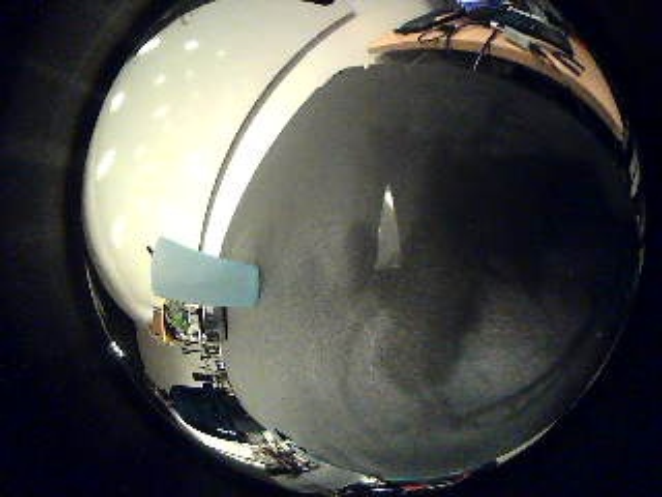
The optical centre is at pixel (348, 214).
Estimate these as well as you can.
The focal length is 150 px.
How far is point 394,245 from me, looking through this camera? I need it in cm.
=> 10.7 cm.
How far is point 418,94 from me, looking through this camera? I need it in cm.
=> 14.3 cm.
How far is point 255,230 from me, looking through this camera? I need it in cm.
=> 30.8 cm.
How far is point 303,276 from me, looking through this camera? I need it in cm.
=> 15.6 cm.
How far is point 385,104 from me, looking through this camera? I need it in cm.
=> 17.1 cm.
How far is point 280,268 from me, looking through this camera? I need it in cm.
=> 19.1 cm.
